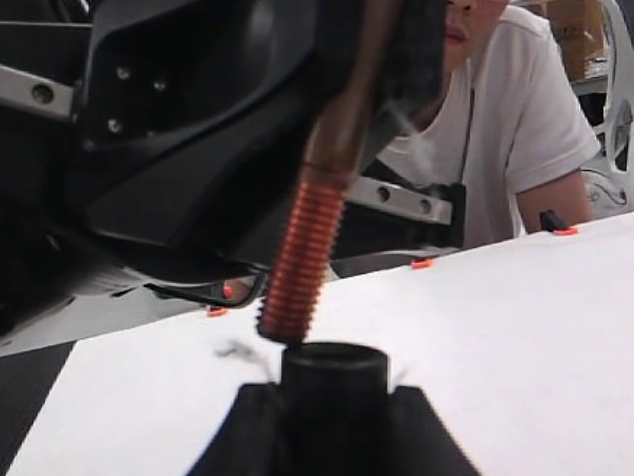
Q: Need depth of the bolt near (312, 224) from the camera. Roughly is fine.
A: approximately 109 mm
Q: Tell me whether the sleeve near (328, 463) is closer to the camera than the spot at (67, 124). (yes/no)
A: yes
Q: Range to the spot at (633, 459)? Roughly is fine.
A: approximately 335 mm
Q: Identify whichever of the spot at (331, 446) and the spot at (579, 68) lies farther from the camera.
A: the spot at (579, 68)
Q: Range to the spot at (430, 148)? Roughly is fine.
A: approximately 720 mm
